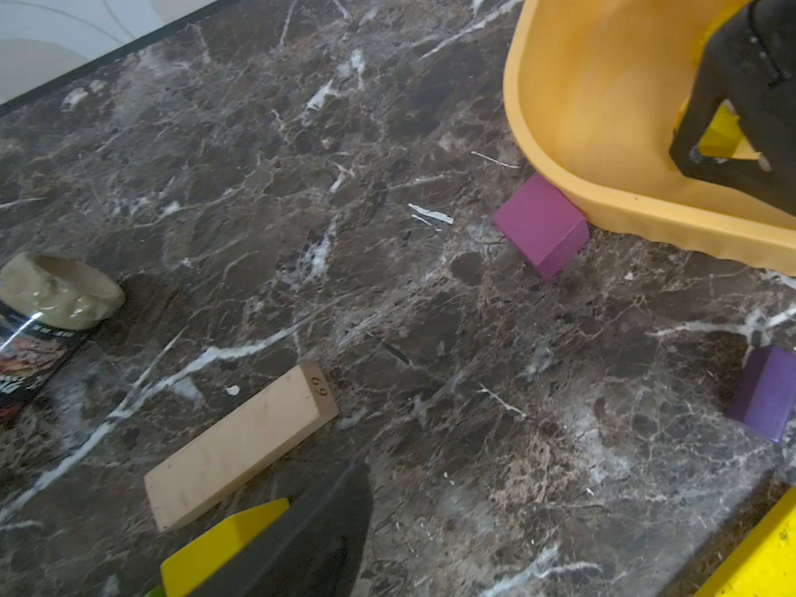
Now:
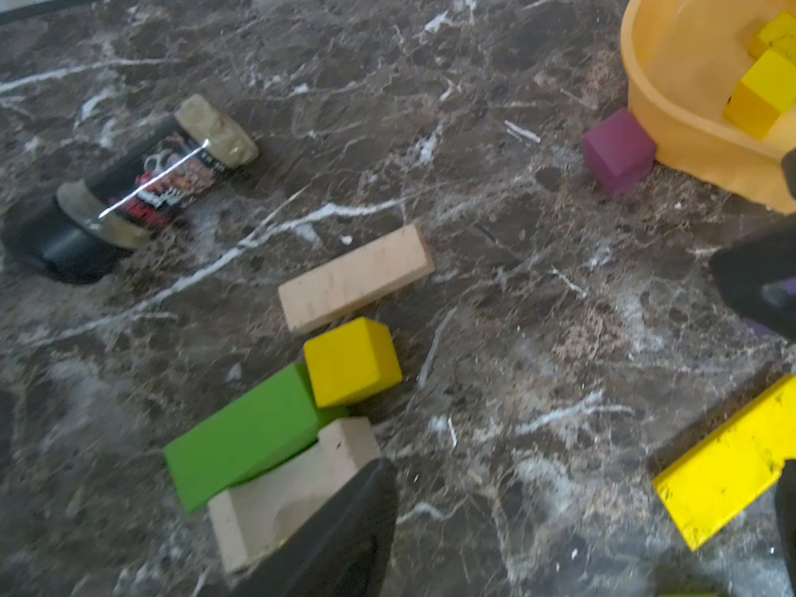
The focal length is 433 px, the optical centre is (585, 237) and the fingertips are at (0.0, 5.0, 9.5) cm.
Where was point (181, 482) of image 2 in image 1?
out of view
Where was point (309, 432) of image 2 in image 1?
out of view
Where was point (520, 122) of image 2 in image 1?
[427, 202]
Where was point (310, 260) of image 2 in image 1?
[192, 424]
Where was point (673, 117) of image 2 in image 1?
[579, 194]
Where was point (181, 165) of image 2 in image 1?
[8, 347]
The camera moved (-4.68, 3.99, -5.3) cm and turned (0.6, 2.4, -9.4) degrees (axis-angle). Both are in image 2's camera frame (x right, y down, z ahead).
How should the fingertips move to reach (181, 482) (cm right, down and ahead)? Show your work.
Match in image 1: out of view, so can't triangulate
Depth ≈ 18.5 cm
Right of the camera ≈ -17.4 cm
Down from the camera ≈ 9.9 cm
From the fingertips = (right, down, depth) - fingertips = (-17.4, 9.9, 18.5) - (0.0, 5.0, 9.5) = (-17.4, 4.9, 9.0) cm
Is that point where the fingertips would close? no
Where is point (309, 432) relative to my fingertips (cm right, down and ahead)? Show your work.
Match in image 1: out of view, so can't triangulate
Depth ≈ 19.5 cm
Right of the camera ≈ -12.5 cm
Down from the camera ≈ 8.3 cm
From the fingertips = (right, down, depth) - fingertips = (-12.5, 8.3, 19.5) - (0.0, 5.0, 9.5) = (-12.5, 3.3, 10.0) cm
Is that point where the fingertips would close? no
